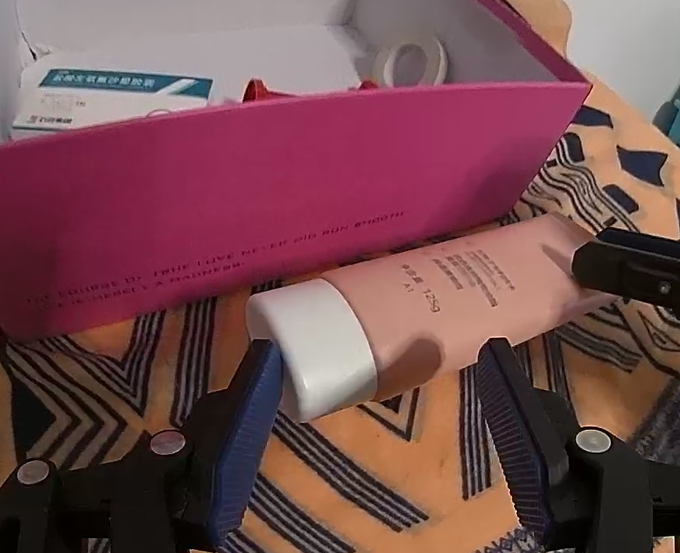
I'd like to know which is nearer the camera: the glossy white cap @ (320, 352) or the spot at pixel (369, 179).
The glossy white cap @ (320, 352).

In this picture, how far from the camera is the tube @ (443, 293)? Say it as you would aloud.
One hundred forty-eight millimetres.

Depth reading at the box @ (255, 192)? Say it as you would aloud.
One hundred sixty-nine millimetres.

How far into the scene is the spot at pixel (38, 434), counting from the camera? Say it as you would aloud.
One hundred fifty-nine millimetres.

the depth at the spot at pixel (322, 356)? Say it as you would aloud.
One hundred twenty-five millimetres.

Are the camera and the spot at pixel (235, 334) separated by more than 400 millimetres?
No.

